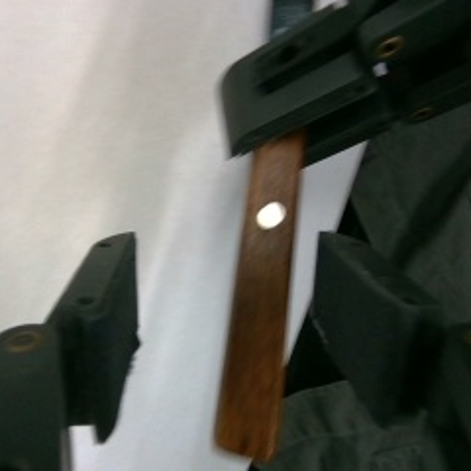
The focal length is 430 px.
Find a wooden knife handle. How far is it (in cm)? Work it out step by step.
Pixel: (254, 358)
Edge pixels: (234, 291), (287, 296)
Apparent size = sqrt((287 - 234)^2 + (296 - 291)^2) = 53 px
Real size: about 1.3 cm
Depth = focal length * real size / apparent size = 430 * 1.3 / 53 = 10.5 cm
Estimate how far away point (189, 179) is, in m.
0.177
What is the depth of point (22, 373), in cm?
6.1
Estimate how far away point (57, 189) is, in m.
0.167
